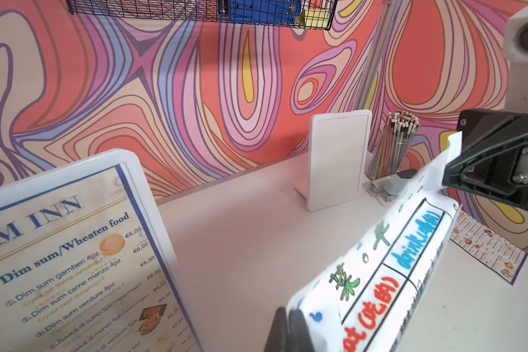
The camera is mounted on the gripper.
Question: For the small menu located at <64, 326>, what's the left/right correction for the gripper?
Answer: Just about 18 centimeters to the left.

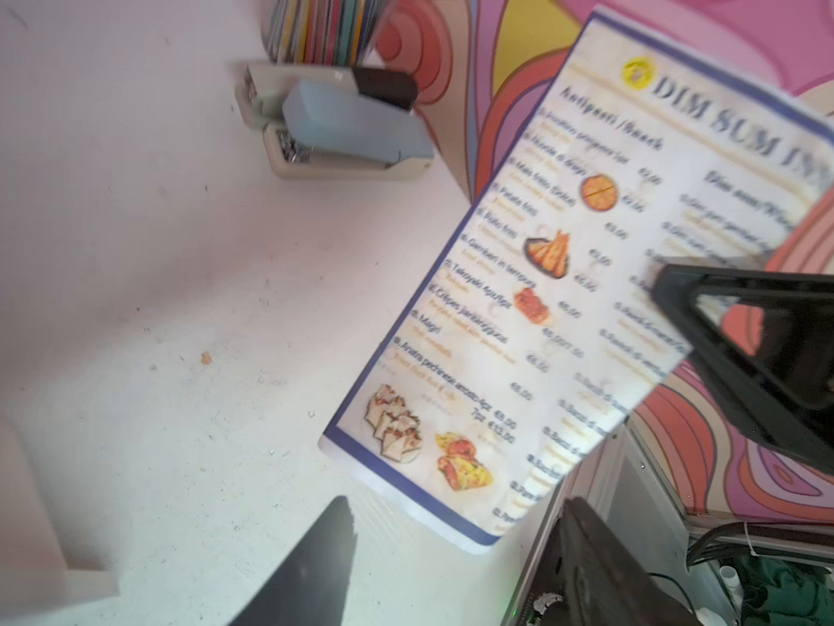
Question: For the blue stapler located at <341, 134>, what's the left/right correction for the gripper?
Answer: Just about 9 centimeters to the left.

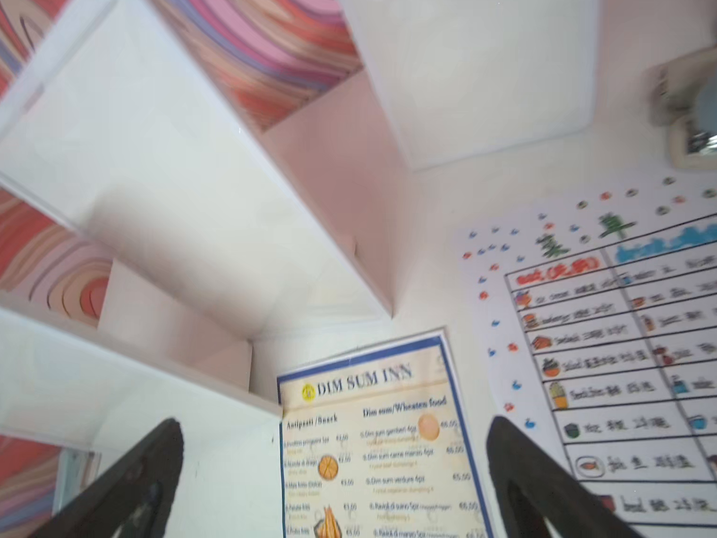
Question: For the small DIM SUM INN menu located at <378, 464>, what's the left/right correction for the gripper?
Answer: Just about 4 centimeters to the right.

